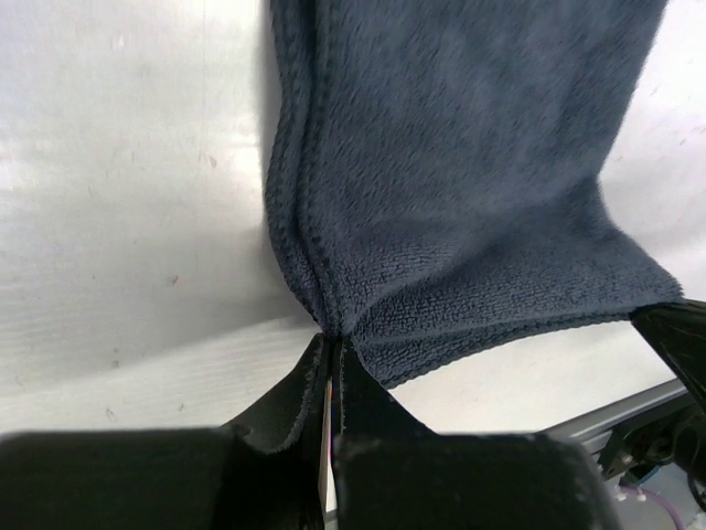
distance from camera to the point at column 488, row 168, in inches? 6.5 in
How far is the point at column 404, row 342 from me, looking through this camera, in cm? 15.8 cm
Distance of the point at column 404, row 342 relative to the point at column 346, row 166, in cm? 6.6 cm
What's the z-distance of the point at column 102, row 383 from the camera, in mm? 142 mm
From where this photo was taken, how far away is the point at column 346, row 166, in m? 0.139 m
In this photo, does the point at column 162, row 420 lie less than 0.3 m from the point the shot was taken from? yes
